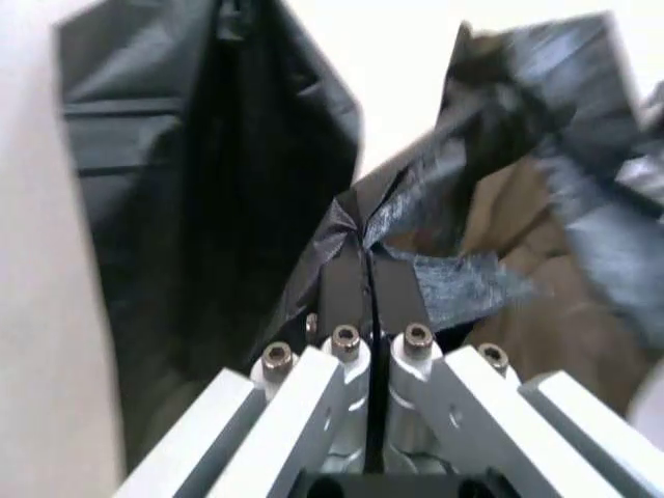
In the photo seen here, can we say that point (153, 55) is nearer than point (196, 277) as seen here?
Yes

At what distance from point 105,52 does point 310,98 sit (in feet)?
0.618

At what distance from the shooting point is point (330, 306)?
103mm

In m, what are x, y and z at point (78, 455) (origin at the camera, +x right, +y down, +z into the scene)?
(-0.312, 0.189, 0.410)

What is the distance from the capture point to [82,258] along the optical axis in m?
0.336

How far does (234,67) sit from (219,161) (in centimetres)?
6.8

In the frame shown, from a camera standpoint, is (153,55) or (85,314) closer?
(153,55)

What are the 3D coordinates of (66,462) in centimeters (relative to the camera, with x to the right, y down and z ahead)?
(-32.1, 19.2, 40.4)

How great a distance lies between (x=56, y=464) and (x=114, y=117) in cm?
34.6

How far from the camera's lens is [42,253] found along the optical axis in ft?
1.027

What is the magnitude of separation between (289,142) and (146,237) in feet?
0.525

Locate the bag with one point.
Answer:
[519, 144]

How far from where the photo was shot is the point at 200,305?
36.4 cm

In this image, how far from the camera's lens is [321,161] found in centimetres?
39.5

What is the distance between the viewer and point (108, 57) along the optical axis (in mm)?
246

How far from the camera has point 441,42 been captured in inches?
21.32

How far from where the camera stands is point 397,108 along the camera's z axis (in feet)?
1.758

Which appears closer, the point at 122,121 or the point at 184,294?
the point at 122,121
